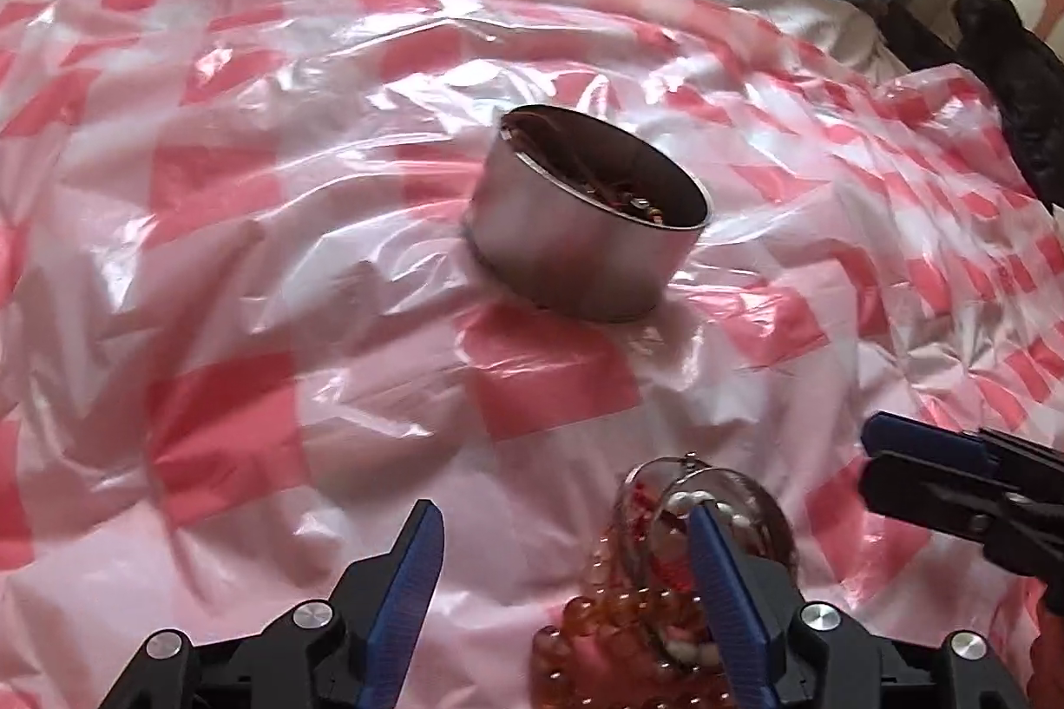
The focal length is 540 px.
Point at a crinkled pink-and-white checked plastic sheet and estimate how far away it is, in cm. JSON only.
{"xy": [187, 318], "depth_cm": 14.1}
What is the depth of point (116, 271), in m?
0.13
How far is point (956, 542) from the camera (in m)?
0.19
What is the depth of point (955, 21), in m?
1.04
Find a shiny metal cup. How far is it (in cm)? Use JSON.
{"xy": [554, 244], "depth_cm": 19.2}
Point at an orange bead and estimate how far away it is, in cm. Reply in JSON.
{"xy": [582, 613], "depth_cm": 14.9}
